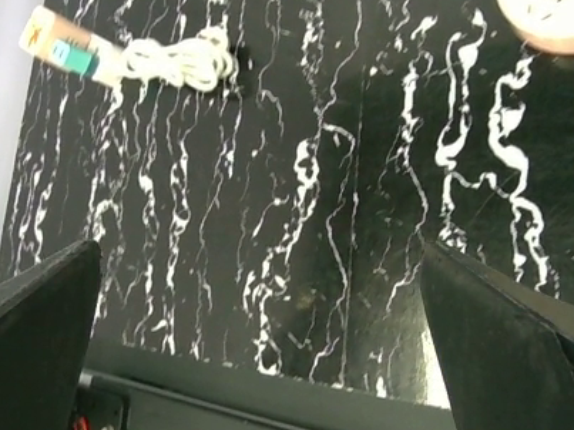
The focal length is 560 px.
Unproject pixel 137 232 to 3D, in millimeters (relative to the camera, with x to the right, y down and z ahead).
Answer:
(-166, 19, 616)

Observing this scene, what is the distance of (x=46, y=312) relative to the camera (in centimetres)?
11.3

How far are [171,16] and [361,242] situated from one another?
0.38 m

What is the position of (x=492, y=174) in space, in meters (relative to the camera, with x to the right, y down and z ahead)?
(0.143, -0.029, 0.394)

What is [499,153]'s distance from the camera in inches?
15.45

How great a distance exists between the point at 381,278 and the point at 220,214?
183 mm

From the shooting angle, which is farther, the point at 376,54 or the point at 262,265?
the point at 262,265

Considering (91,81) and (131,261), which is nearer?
(131,261)

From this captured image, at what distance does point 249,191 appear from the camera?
1.724 feet

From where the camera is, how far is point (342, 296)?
45.0 cm

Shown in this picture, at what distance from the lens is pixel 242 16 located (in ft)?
1.88

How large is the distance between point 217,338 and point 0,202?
535 mm

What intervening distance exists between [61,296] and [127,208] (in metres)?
0.53

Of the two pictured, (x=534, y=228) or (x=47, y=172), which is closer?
(x=534, y=228)

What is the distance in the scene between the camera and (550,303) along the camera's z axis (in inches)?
4.01

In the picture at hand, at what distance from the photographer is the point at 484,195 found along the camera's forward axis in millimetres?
394

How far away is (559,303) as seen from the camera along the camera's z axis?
0.10 m

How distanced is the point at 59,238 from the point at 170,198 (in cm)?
21.1

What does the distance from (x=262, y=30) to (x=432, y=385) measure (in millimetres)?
363

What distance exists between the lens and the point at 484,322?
10.9 centimetres

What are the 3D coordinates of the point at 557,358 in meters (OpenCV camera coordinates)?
(0.039, 0.021, 0.083)

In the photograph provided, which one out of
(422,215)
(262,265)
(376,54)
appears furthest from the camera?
(262,265)

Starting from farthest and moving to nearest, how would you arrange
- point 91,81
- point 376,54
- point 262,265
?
1. point 91,81
2. point 262,265
3. point 376,54
